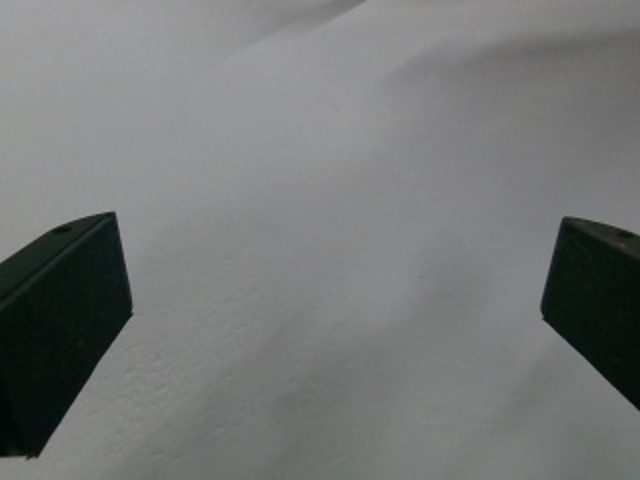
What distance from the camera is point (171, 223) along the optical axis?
0.546 ft

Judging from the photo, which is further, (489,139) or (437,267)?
(489,139)

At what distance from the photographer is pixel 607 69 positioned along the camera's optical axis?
0.202 m

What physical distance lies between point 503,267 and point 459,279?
0.016 metres

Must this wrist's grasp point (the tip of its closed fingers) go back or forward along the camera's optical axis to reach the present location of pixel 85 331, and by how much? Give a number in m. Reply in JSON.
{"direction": "back", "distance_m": 0.038}

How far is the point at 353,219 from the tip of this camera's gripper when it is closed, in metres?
0.053

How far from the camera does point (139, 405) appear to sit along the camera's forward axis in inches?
5.13

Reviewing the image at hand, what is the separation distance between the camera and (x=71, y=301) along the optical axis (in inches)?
2.80

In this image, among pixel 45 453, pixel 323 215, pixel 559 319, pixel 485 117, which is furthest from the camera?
pixel 485 117

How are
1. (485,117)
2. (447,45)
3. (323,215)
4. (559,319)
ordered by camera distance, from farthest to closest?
(447,45) → (485,117) → (323,215) → (559,319)

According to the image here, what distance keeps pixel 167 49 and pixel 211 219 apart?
0.121 meters

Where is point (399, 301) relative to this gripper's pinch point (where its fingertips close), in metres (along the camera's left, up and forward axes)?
(-0.020, -0.018, 0.033)

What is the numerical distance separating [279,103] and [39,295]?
15.6 cm

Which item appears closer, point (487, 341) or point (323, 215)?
point (487, 341)

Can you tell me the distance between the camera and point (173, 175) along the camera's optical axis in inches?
7.09

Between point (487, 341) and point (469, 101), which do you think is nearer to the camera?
point (487, 341)

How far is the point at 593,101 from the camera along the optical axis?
0.191 metres

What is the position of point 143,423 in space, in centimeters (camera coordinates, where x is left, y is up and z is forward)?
(5.3, -5.5, 12.7)

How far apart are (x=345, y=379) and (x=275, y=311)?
3.2cm

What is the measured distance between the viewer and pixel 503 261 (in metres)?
0.151

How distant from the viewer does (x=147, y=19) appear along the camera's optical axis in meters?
0.248

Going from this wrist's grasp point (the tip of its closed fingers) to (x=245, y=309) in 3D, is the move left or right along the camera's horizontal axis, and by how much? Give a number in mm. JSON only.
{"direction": "left", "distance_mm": 32}

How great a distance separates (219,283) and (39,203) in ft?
0.295

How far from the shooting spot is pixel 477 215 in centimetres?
16.1

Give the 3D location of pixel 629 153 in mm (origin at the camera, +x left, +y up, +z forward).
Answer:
(-122, 34, 174)

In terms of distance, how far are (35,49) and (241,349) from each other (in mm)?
221

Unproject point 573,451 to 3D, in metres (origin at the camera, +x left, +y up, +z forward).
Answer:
(-0.068, -0.057, 0.119)
